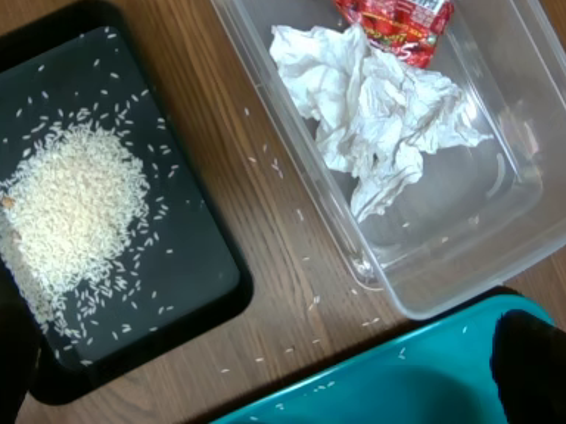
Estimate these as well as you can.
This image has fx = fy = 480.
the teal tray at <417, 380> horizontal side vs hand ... right
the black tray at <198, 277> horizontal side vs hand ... left
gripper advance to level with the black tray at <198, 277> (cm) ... 24.8
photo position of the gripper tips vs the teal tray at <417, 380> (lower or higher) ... higher
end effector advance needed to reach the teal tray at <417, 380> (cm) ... 21.8
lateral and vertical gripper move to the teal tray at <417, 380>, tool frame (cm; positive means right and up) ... [13.1, -28.3]
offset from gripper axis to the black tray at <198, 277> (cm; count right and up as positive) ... [-5.8, -19.3]
